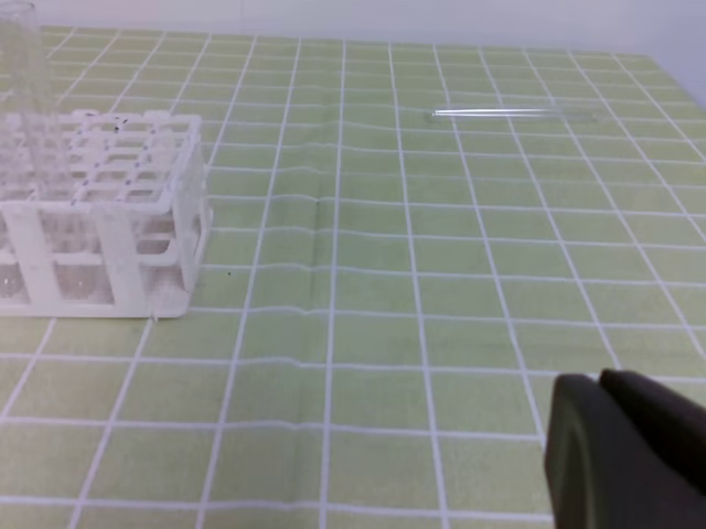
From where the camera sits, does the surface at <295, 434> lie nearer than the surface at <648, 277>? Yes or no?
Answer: Yes
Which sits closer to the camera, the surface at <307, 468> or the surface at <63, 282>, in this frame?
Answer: The surface at <307, 468>
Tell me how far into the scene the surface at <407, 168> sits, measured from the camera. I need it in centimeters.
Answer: 49.7 cm
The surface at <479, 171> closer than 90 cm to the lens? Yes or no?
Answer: Yes
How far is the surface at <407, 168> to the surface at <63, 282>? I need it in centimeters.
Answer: 26.2 cm
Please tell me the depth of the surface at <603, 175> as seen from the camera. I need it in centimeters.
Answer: 50.0 cm
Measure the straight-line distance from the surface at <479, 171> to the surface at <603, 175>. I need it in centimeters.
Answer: 9.2 cm
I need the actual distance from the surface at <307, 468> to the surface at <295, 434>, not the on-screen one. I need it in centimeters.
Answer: 1.9 cm
